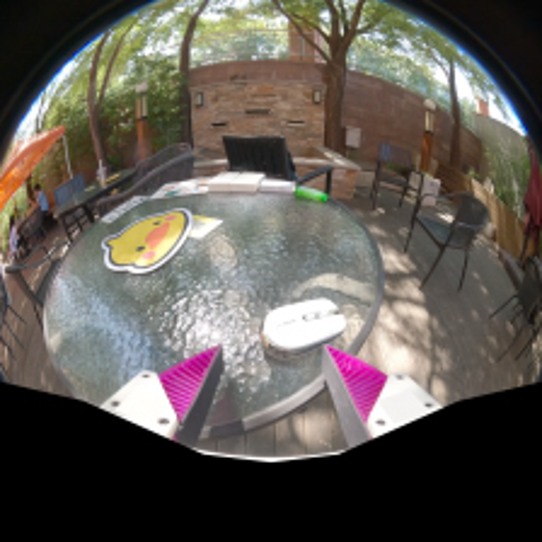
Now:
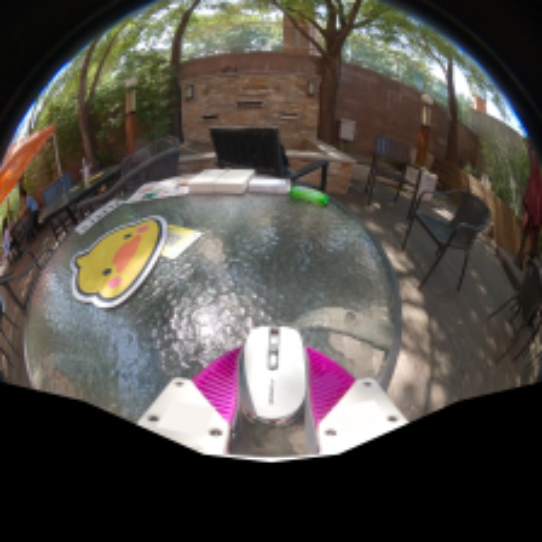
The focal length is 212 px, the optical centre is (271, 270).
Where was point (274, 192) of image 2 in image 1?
[282, 191]
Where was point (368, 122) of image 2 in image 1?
[374, 129]
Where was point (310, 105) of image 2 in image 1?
[317, 112]
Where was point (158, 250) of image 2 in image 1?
[186, 232]
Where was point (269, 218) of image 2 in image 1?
[278, 214]
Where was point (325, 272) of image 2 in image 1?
[321, 248]
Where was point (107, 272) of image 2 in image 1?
[141, 248]
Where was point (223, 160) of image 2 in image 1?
[235, 166]
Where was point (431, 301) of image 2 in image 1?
[432, 300]
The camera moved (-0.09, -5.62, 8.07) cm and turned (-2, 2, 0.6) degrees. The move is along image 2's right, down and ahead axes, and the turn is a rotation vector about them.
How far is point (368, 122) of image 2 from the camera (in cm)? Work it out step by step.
In image 1: (374, 129)
Lens distortion: too large to triangulate
Depth ≈ 335.2 cm
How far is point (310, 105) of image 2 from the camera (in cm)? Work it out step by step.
In image 1: (317, 112)
Lens distortion: too large to triangulate
Depth ≈ 301.5 cm
